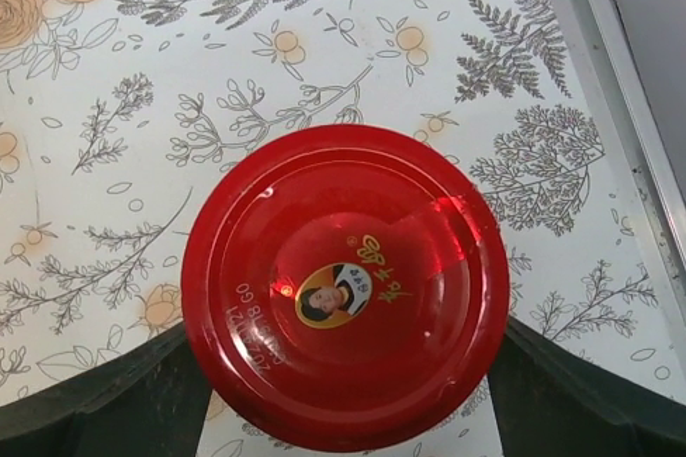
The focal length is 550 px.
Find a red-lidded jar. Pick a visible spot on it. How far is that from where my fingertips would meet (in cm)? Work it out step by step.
Where the fingertips would meet: at (349, 326), depth ~ 14.9 cm
Red-lidded jar: at (346, 287), depth ~ 10.8 cm
Forward = object depth - fingertip depth = 10.8 - 14.9 = -4.1 cm
Right of the fingertips ~ 0.0 cm
Down from the fingertips ~ -1.3 cm
Total distance = sqrt(forward**2 + right**2 + down**2) = sqrt((-4.1)**2 + 0.0**2 + (-1.3)**2) = 4.3 cm
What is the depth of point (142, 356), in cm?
10.9
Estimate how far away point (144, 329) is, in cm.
24.1
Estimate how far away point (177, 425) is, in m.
0.12
